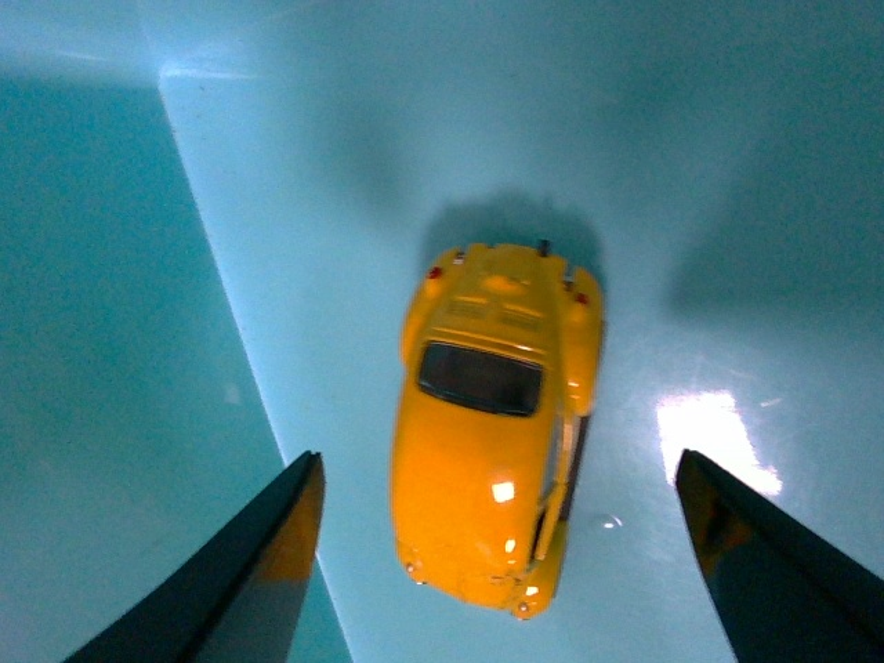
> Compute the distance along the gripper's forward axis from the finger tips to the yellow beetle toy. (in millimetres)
12 mm.
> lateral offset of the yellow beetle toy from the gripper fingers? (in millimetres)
Right: 2 mm.
